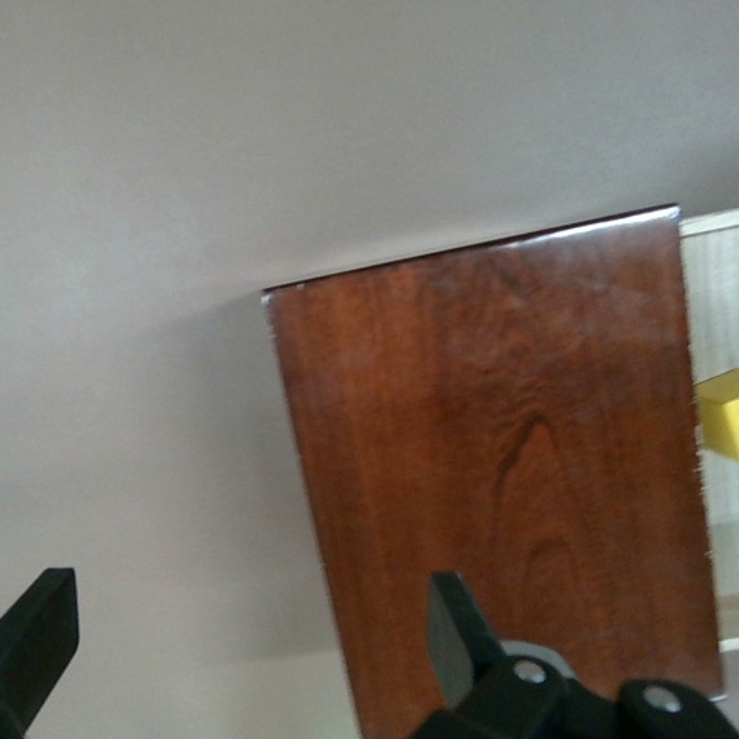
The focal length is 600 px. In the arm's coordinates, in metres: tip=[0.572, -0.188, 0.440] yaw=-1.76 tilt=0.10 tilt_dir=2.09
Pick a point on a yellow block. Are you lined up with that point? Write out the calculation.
Yellow block: pixel (738, 401)
Going straight down, the gripper lands at: (300, 416)
Offset right in the image ≈ 0.310 m
Offset up in the image ≈ -0.003 m
Image right, in the arm's axes = (cos(yaw), sin(yaw)) = (cos(-1.76), sin(-1.76)) = (-0.188, -0.982)
Image up, in the arm's axes = (-sin(yaw), cos(yaw)) = (0.982, -0.188)
Move = offset right * image right + offset up * image up = 0.310 * (-0.188, -0.982) + (-0.003) * (0.982, -0.188) = (-0.061, -0.304) m
Goal = tip + move = (0.572, -0.188) + (-0.061, -0.304) = (0.511, -0.492) m
Distance to move = sqrt((-0.061)^2 + (-0.304)^2) = 0.310 m
Lined up (within 0.02 m)? 0.310 >= 0.02, so no
